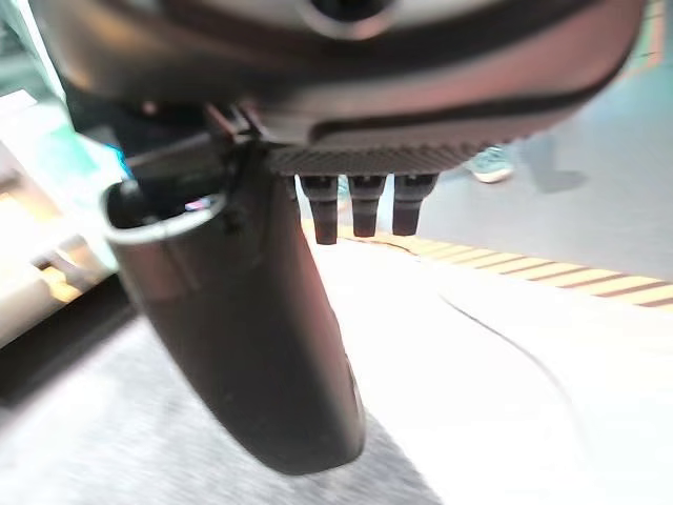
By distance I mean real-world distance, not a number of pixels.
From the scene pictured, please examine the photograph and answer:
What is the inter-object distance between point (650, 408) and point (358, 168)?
15.95 inches

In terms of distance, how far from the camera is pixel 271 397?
6.5 centimetres

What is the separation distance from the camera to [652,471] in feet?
0.849

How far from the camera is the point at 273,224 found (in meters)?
0.056

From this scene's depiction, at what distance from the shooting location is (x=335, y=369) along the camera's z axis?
0.251 ft

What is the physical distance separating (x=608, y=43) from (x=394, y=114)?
0.029 m

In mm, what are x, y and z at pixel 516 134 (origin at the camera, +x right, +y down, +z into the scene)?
(30, -21, 53)

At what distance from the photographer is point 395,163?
66mm

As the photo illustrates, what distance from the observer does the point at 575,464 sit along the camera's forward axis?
285 mm

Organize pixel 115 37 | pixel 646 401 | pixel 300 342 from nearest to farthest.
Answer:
1. pixel 115 37
2. pixel 300 342
3. pixel 646 401

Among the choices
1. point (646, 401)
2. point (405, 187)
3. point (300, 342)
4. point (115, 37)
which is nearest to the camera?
point (115, 37)

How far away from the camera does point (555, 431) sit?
0.312m

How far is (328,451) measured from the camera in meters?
0.084

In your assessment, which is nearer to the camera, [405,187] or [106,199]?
[106,199]

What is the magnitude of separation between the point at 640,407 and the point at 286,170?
41.6cm

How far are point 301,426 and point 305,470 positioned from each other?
0.023m

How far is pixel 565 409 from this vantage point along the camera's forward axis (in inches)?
12.81

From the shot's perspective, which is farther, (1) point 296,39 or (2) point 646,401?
(2) point 646,401

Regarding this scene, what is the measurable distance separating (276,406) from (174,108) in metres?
0.057

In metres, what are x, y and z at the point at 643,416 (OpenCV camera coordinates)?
(0.289, 0.147, 0.294)

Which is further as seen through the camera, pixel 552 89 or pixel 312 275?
pixel 312 275

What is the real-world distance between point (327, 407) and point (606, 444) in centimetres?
35.4

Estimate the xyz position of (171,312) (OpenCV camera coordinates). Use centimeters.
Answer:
(-2.7, 0.8, 5.1)
